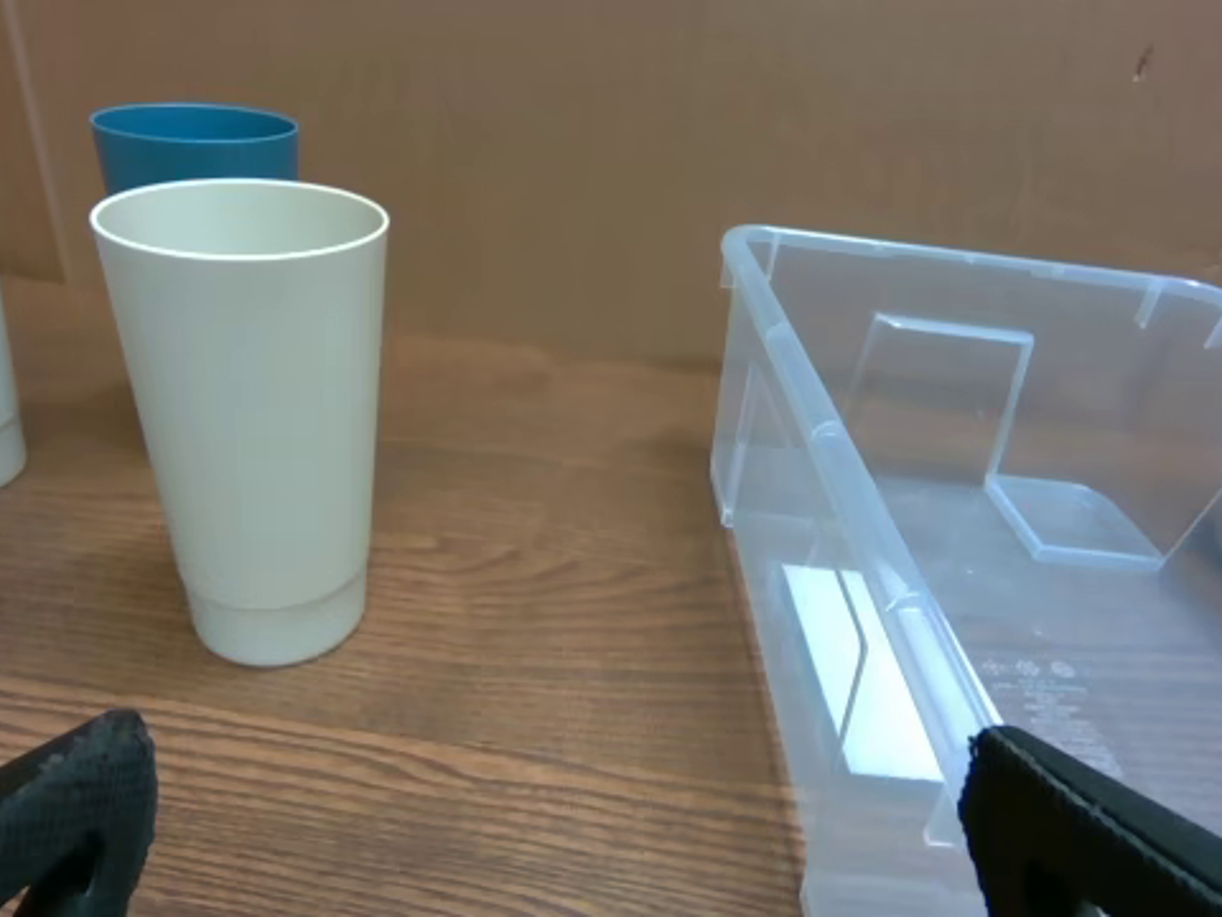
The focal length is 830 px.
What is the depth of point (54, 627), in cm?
32.6
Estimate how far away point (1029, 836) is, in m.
0.083
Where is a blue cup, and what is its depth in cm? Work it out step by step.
Location: (174, 141)
Edge pixels: (97, 152), (295, 135)
Size in pixels = √((295 - 97)² + (152 - 135)²) = 199 px
Physical size ≈ 8.3 cm
Distance from the camera = focal length × physical size / size in pixels = 830 × 8.3 / 199 = 34.6 cm
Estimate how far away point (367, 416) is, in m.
0.290
